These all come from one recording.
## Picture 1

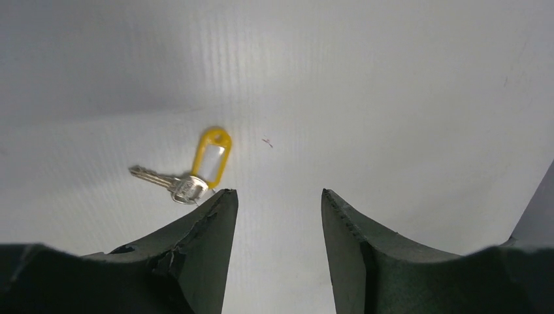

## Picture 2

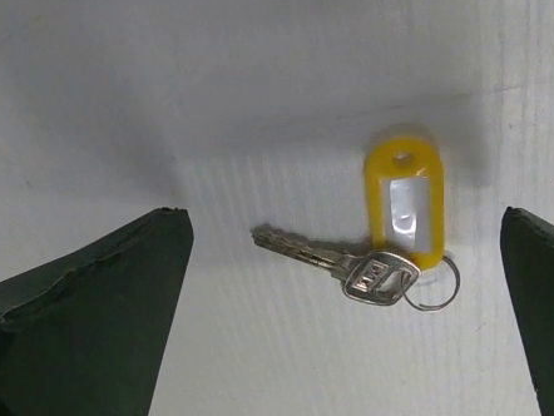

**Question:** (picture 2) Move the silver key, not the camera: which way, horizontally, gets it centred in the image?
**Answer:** left

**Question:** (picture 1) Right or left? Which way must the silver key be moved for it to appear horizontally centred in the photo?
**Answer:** right

